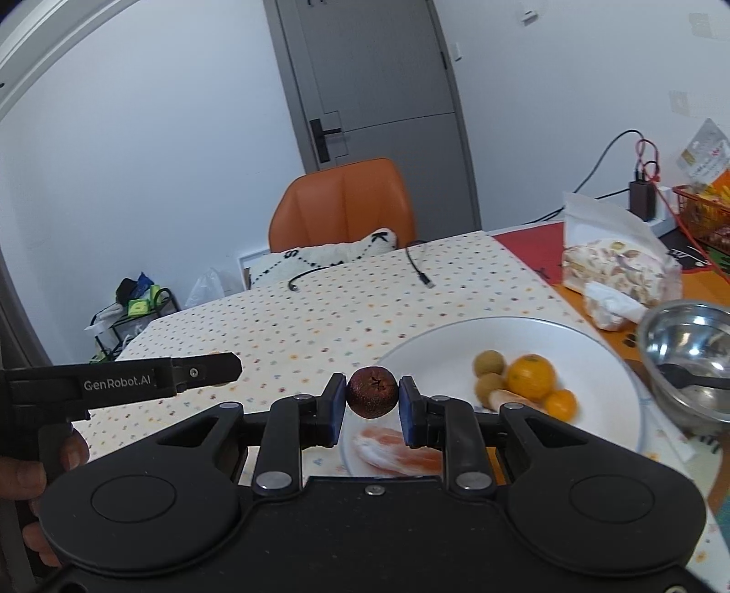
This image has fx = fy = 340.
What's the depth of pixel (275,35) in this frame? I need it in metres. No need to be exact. That's 1.30 m.
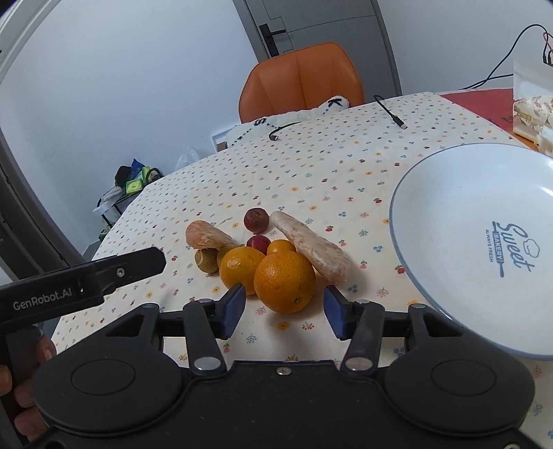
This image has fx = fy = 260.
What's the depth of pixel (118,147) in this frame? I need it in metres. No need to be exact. That's 1.64 m.
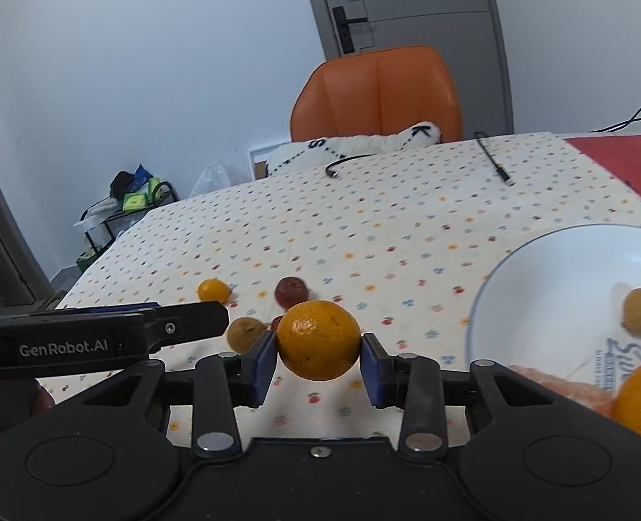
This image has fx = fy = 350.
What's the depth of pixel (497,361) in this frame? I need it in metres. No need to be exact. That's 0.15 m.
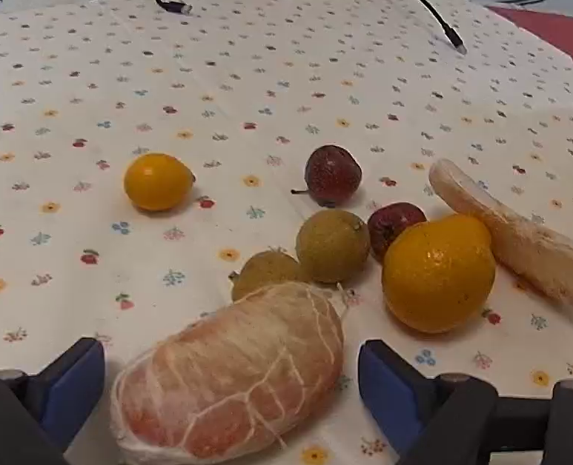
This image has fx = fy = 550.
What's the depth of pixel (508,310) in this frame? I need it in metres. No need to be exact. That's 0.20 m.
